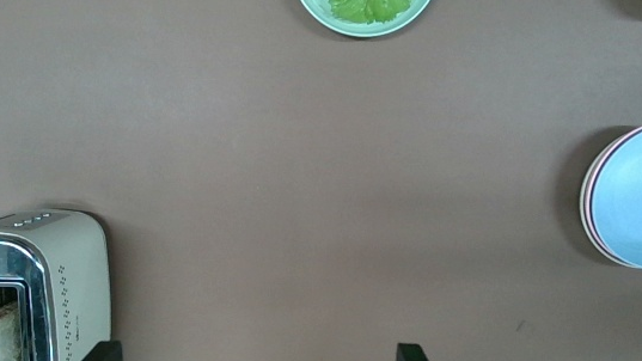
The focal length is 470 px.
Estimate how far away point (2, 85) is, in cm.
63.6
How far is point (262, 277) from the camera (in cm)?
67.0
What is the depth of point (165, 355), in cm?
68.6
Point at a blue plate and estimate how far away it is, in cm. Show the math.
Position in the image: (628, 197)
Edges: (628, 138), (628, 264)
Size in pixels = 264 − 138 = 126 px
True size ≈ 17.4 cm
Depth = focal length × true size / size in pixels = 470 × 17.4 / 126 = 64.9 cm
